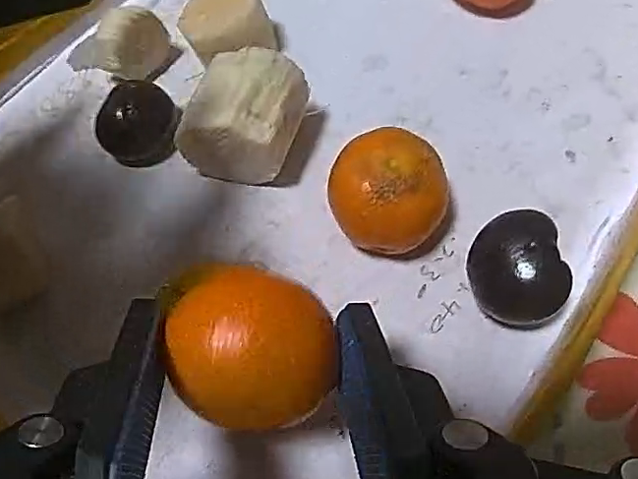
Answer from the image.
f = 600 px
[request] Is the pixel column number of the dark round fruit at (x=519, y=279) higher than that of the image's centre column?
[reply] Yes
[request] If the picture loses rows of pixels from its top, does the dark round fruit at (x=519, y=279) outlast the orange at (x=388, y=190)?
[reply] Yes
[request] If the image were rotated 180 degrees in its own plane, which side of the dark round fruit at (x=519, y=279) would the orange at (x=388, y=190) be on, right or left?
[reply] Right
